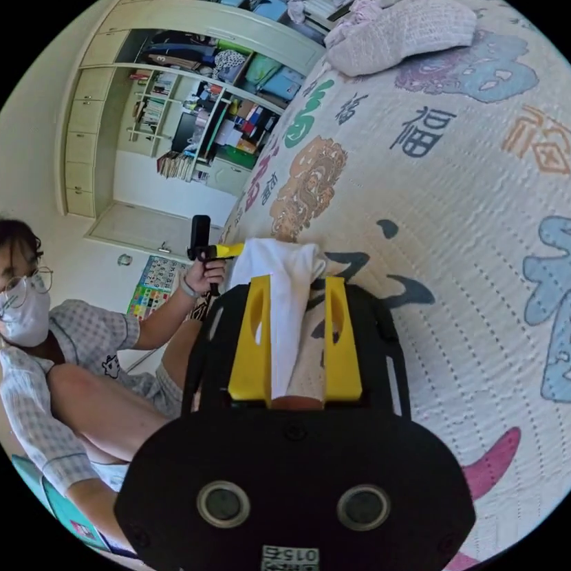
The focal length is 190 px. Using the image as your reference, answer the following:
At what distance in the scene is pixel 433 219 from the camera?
81mm

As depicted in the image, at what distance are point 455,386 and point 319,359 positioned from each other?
97mm

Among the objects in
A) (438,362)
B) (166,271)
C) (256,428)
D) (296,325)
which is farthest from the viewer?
(166,271)

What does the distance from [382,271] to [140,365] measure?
1.836 meters

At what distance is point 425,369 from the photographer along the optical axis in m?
0.072

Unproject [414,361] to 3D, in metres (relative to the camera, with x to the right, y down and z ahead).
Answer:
(0.063, 0.038, 0.078)

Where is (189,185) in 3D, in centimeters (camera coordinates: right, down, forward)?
(-127.3, -128.8, 216.6)

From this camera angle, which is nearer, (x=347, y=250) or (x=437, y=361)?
(x=437, y=361)

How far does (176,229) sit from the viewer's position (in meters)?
2.381

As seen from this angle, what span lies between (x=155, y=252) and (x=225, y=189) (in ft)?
3.666

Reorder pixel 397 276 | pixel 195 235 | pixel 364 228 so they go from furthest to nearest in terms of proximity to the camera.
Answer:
pixel 195 235, pixel 364 228, pixel 397 276

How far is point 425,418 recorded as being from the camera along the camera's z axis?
0.063 m

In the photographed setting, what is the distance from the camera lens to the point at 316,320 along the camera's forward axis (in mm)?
152

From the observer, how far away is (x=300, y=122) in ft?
0.948

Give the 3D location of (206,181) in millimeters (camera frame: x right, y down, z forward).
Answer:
(-872, -1111, 1837)

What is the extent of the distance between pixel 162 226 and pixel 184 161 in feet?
3.430

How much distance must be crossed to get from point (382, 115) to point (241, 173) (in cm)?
203.9

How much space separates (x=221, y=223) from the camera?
278.1 centimetres

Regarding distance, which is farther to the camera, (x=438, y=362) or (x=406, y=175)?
(x=406, y=175)

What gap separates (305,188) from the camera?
21.7 cm

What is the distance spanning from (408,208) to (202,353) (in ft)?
0.439

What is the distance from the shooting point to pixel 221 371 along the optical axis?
2.63 inches

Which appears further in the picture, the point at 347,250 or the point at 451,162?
the point at 347,250
